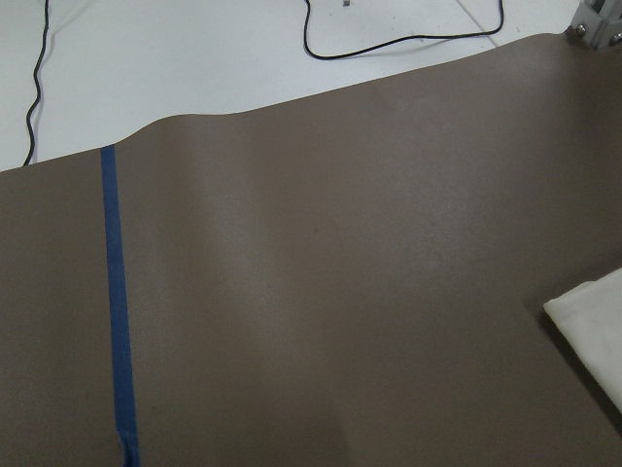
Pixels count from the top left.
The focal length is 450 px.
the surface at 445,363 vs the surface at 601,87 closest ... The surface at 445,363.
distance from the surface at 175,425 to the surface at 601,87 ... 36.0 centimetres.
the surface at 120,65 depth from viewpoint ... 54.4 centimetres.
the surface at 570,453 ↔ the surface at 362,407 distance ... 9.5 centimetres.
